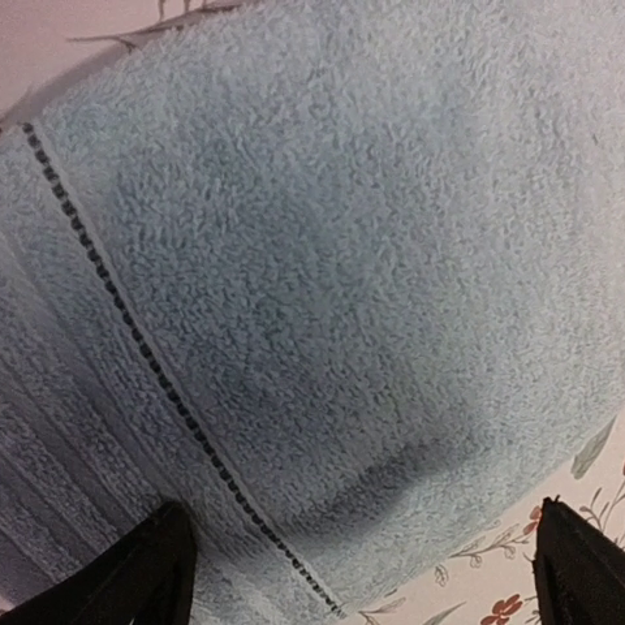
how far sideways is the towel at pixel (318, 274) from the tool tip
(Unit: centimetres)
left: 1.0 centimeters
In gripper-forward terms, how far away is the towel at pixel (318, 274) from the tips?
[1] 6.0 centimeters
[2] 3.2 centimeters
[2] 3.2 centimeters
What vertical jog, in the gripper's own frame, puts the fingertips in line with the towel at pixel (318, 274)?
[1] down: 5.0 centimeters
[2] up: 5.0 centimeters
[2] up: 5.0 centimeters
